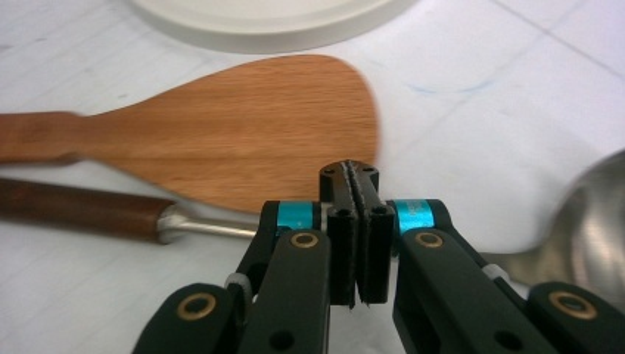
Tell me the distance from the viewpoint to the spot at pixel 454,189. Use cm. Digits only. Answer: 12.3
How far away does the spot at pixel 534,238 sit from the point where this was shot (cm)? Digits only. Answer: 11.4
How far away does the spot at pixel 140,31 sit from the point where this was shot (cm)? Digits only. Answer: 17.0
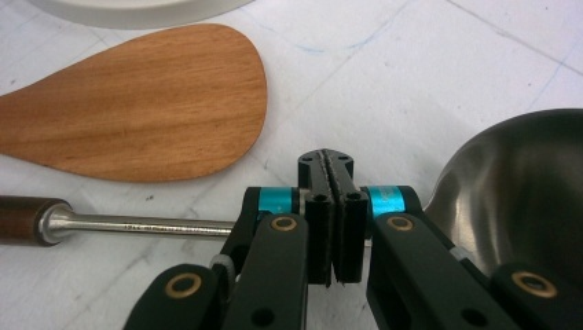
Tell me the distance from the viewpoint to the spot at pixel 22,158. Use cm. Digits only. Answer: 11.7
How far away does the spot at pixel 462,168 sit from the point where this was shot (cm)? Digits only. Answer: 8.3
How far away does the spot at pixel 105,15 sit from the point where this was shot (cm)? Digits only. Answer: 14.2
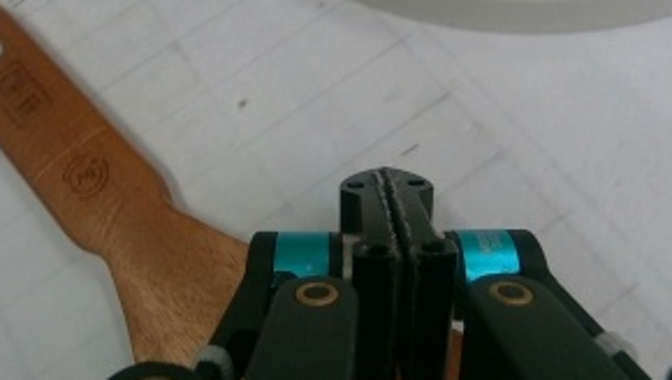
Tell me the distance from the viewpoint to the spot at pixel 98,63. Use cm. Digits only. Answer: 14.0
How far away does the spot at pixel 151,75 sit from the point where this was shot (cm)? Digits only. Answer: 13.7
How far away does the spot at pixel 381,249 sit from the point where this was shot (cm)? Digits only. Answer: 7.3
